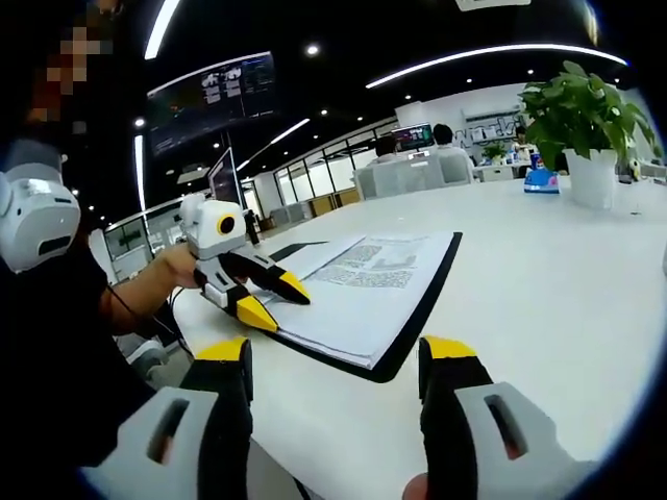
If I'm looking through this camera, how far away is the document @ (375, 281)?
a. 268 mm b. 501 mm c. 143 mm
a
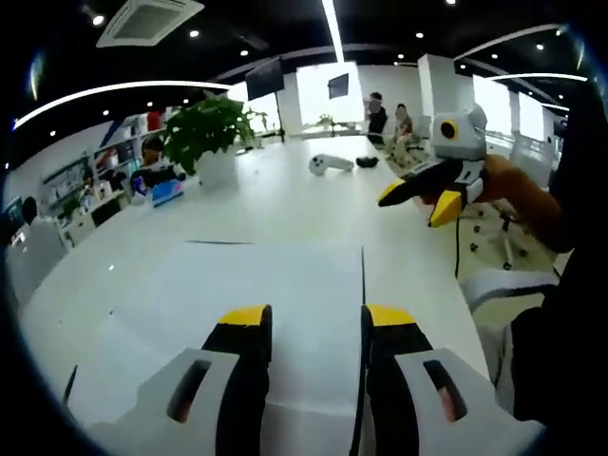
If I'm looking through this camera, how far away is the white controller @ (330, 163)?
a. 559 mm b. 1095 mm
a
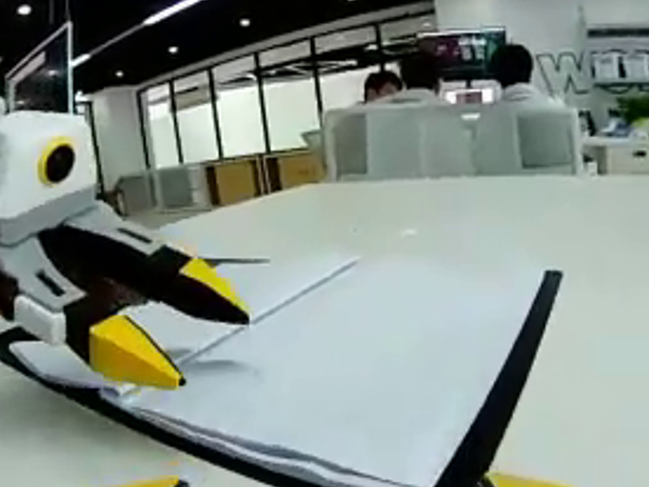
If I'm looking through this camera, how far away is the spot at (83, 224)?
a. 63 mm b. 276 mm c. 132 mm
b
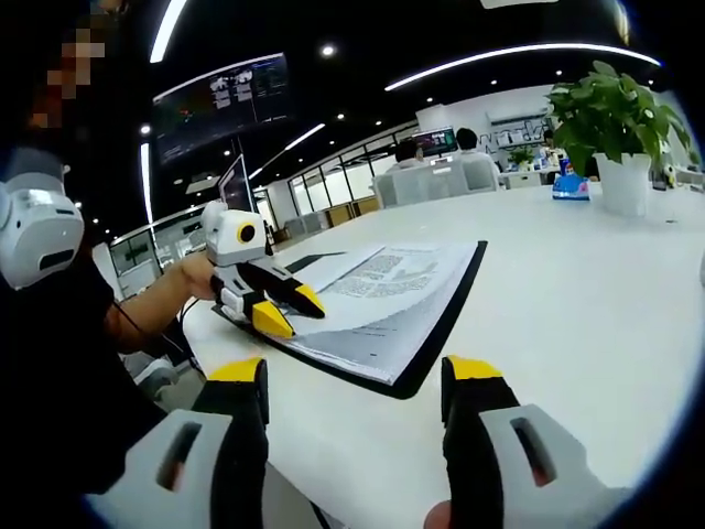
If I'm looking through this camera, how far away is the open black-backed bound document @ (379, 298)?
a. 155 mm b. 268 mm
b
